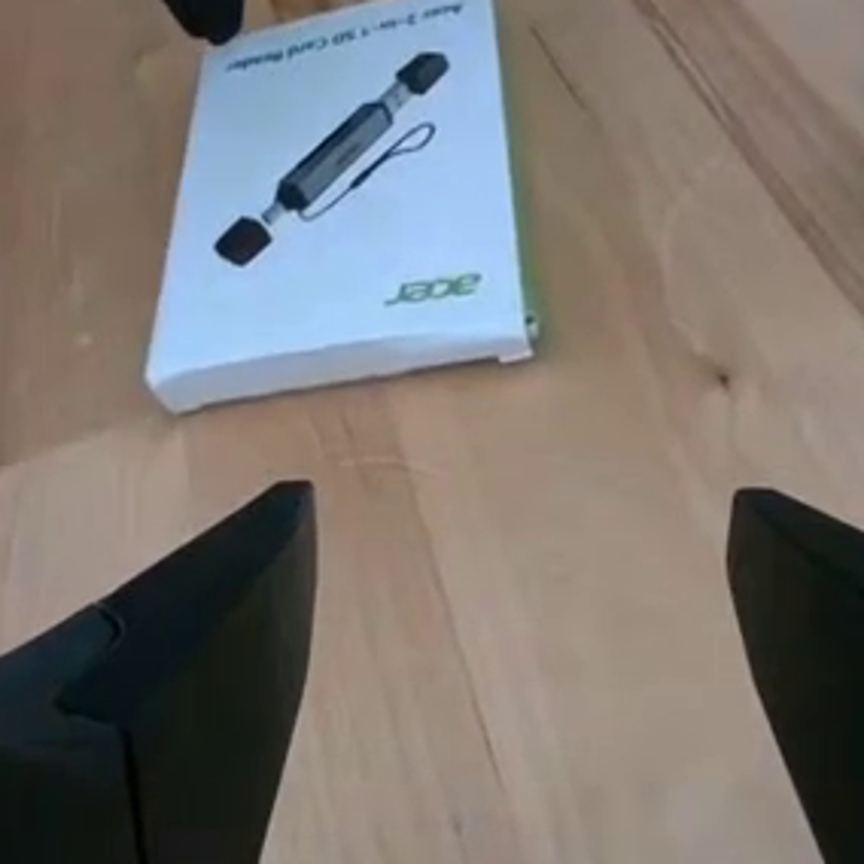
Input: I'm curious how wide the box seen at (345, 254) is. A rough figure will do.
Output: around 8 cm
